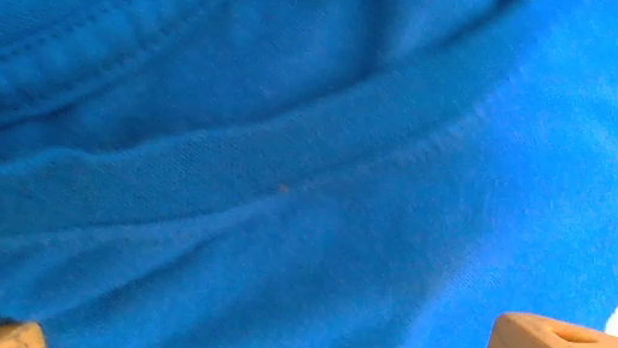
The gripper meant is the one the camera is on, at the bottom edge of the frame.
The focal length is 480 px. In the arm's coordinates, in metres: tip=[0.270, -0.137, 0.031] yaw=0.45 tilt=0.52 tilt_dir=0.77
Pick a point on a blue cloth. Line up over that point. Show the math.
Blue cloth: at (234, 235)
Spot straight below the gripper: (262, 340)
Gap right in the picture ≈ -0.003 m
Gap up in the picture ≈ 0.020 m
Picture right, in the arm's axes = (cos(yaw), sin(yaw)) = (cos(0.45), sin(0.45)) = (0.900, 0.435)
Picture up, in the arm's axes = (-sin(yaw), cos(yaw)) = (-0.435, 0.900)
Move = gap right × picture right + gap up × picture up = -0.003 × (0.900, 0.435) + 0.020 × (-0.435, 0.900) = (-0.011, 0.017) m
New position = tip + move = (0.270, -0.137) + (-0.011, 0.017) = (0.259, -0.120) m
Length of the move = √((-0.011)² + 0.017²) = 0.02025 m
Lined up before the move (within 0.02 m)? 0.02025 ≥ 0.02, so no
